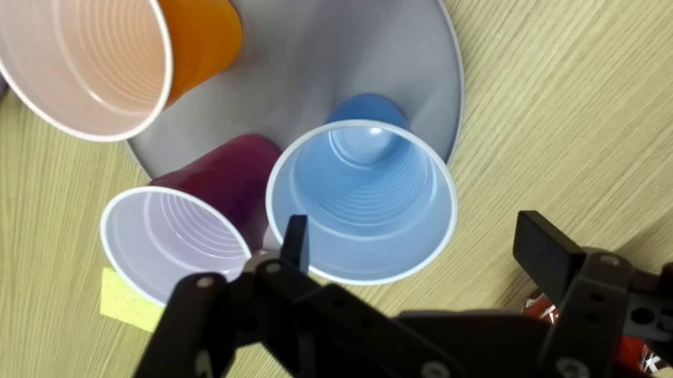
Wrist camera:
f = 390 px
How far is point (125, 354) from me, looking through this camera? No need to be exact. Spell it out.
four hundred sixty-six millimetres
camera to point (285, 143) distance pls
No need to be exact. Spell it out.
three hundred nine millimetres
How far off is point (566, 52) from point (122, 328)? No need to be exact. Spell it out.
five hundred seven millimetres
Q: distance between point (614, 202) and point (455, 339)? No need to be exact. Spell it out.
two hundred seventy-one millimetres
